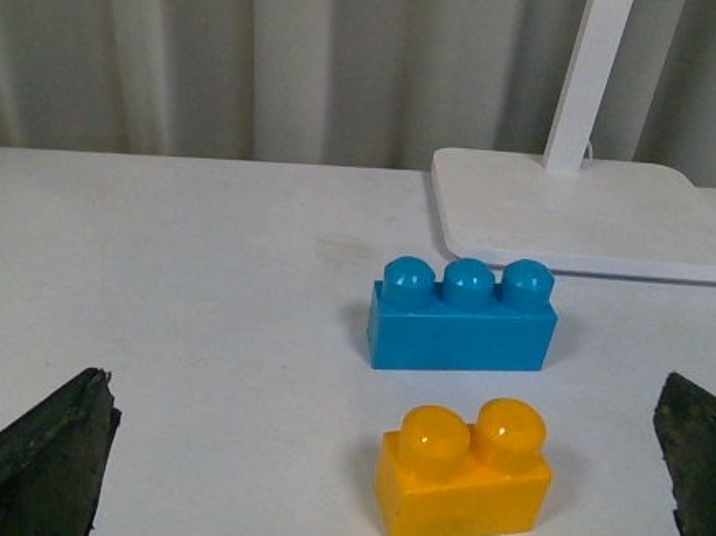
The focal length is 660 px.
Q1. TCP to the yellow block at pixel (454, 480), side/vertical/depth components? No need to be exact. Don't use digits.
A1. Four centimetres right, thirteen centimetres down and ten centimetres forward

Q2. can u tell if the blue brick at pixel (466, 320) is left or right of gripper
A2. Right

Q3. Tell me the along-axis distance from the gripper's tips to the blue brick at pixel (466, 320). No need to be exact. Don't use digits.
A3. Twenty-one centimetres

